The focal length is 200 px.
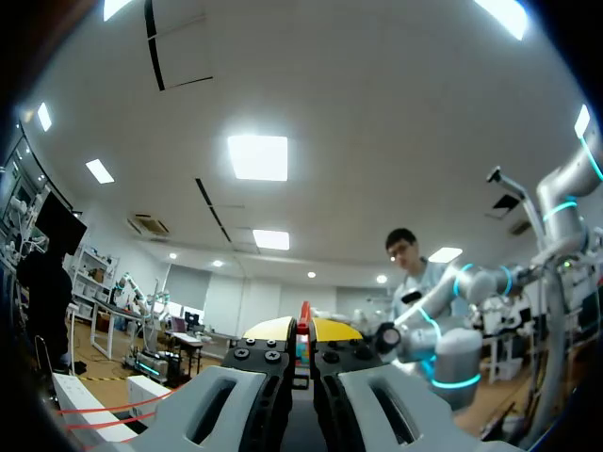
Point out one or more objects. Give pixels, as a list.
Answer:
- red tape (303, 315)

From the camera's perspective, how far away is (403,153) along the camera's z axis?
1733mm

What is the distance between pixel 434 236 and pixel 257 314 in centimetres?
453.3

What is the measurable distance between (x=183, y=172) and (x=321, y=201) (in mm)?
1833

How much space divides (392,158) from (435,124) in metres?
0.60

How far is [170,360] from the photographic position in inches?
66.46

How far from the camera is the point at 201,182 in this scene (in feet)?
7.39

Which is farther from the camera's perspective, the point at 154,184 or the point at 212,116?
the point at 154,184

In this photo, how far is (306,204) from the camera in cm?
260.1

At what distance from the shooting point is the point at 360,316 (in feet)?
6.56

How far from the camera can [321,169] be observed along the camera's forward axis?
2.06 meters

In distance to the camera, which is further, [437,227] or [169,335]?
[437,227]

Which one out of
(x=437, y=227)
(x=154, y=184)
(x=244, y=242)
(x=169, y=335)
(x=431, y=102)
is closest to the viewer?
(x=431, y=102)

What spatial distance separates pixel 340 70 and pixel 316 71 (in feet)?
0.60

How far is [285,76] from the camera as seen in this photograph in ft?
3.86

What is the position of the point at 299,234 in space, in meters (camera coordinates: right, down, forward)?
(-0.113, 0.016, 3.277)

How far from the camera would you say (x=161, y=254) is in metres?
4.56

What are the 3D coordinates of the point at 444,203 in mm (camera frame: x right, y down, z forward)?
(1940, -411, 2300)
